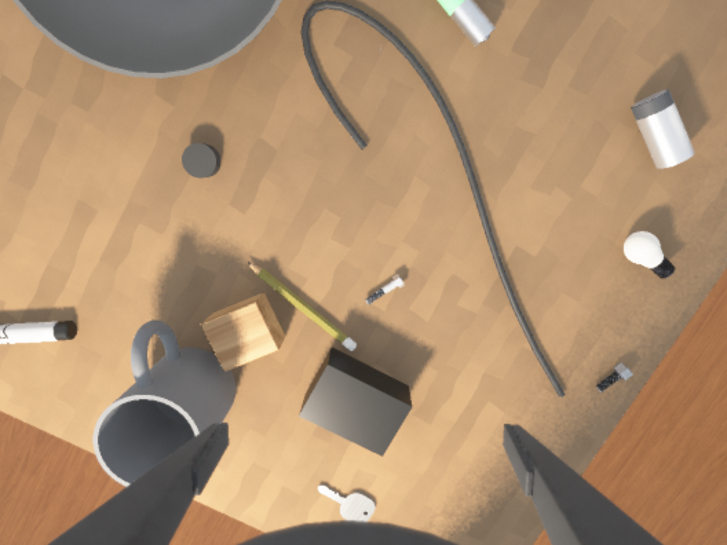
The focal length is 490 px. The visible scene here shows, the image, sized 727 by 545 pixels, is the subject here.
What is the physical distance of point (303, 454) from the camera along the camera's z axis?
0.422 metres

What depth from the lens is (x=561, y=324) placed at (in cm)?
39.3

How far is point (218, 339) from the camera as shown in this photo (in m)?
0.369

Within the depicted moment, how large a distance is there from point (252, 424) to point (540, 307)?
0.837ft

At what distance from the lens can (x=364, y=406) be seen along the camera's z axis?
37.1 cm

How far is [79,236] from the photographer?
1.264ft

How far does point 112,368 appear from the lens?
408 millimetres

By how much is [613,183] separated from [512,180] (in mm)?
78

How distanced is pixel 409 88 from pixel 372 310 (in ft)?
0.561

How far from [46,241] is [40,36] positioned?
14.7 centimetres

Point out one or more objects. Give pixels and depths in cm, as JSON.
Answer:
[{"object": "bolt", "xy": [386, 289], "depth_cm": 38.2}, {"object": "pencil", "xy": [303, 307], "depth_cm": 38.7}, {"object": "cap", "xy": [201, 160], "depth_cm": 35.9}, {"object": "block", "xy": [357, 402], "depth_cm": 37.1}, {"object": "mug", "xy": [156, 423], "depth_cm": 39.7}]

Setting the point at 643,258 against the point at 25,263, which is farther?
the point at 25,263

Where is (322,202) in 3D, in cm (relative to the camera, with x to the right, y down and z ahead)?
(-3.1, -5.3, 37.6)

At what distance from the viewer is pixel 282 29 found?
0.350 metres

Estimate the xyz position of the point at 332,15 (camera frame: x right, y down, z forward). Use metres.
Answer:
(-0.022, -0.183, 0.348)

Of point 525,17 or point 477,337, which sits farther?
point 477,337

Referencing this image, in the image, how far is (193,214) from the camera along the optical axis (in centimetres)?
38.0
